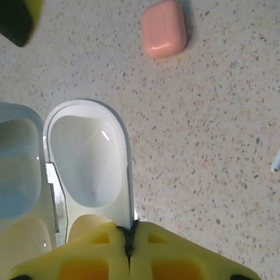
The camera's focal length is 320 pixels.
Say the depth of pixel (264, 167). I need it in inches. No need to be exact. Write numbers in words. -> Ten inches
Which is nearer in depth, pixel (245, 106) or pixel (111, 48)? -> Pixel (245, 106)
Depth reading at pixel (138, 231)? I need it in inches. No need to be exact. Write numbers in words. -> Three inches
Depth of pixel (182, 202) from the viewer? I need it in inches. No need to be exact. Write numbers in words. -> Eleven inches
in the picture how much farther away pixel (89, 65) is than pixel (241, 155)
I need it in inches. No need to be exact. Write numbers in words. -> Four inches
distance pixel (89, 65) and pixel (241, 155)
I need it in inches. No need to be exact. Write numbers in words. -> Eight inches
